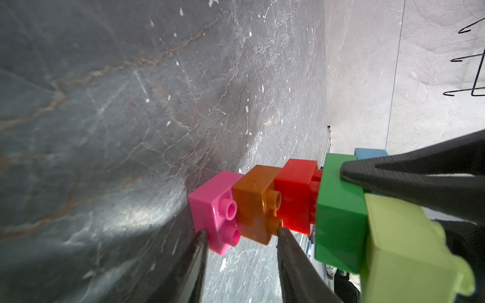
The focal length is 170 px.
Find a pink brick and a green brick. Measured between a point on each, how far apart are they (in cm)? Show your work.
Pink brick: at (211, 201), depth ≈ 7.9 cm
Green brick: at (342, 224), depth ≈ 6.9 cm
Gap across the image ≈ 5.5 cm
Depth gap = 7.9 − 6.9 = 1.0 cm
Straight-line distance = √(gap across the image² + depth gap²) = √(5.5² + 1.0²) = 5.6 cm
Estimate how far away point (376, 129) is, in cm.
59.9
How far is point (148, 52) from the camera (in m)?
0.067
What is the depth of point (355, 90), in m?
0.566
